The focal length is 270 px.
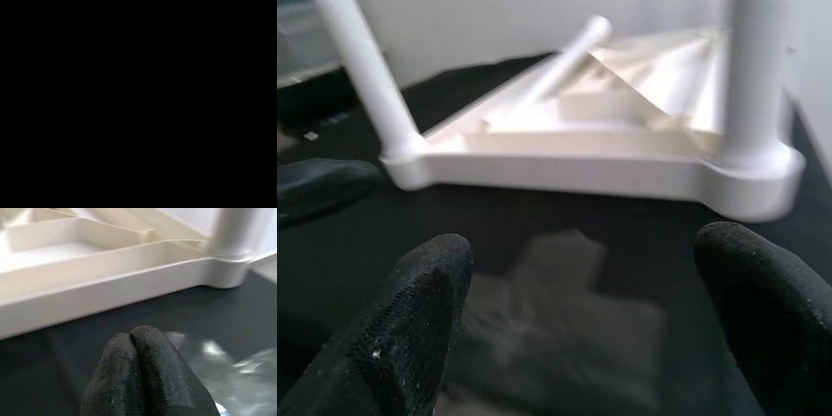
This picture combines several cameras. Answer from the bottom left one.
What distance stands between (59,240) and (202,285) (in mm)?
205

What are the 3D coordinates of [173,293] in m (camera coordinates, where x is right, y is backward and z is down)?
(0.042, -0.330, -0.023)

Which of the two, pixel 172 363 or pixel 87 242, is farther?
pixel 87 242

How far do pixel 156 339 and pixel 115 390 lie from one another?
0.02m

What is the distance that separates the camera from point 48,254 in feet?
1.13

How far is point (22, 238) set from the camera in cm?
34.3

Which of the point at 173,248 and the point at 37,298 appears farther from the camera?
the point at 173,248

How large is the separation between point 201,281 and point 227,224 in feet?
0.24

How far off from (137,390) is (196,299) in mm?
271

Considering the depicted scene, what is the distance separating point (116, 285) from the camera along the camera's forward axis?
27.1 centimetres

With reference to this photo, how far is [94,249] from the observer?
1.200 ft

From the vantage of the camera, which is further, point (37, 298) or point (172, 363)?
point (37, 298)

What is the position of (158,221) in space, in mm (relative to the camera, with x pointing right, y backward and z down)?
(30, -420, -142)

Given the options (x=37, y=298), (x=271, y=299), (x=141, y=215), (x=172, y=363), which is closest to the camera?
(x=172, y=363)

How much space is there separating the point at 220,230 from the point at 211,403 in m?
0.27

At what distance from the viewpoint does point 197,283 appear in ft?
1.11

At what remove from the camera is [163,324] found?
286 mm

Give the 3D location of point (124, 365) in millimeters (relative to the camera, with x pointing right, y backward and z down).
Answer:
(-4, -71, 14)

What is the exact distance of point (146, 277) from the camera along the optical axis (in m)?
0.29

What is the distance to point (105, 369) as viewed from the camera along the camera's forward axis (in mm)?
71

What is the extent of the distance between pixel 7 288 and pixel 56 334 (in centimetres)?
6.6

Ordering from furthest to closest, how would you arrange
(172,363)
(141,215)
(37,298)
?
1. (141,215)
2. (37,298)
3. (172,363)

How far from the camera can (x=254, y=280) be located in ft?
1.20
